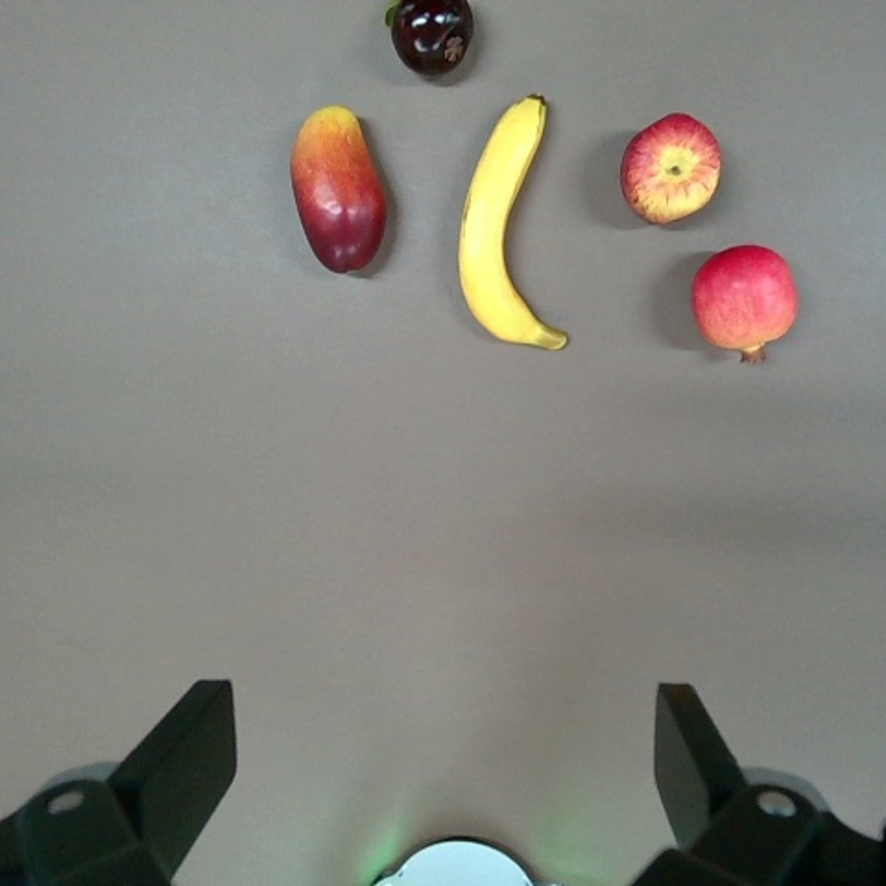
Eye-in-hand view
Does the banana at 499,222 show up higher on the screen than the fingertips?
yes
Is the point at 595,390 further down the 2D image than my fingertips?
no
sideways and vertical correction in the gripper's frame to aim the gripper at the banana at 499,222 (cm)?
right by 1.7 centimetres, up by 20.2 centimetres
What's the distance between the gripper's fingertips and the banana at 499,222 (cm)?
44.8 centimetres
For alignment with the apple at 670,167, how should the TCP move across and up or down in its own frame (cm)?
right by 13.7 centimetres, up by 23.1 centimetres
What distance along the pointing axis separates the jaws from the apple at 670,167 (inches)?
14.1 inches
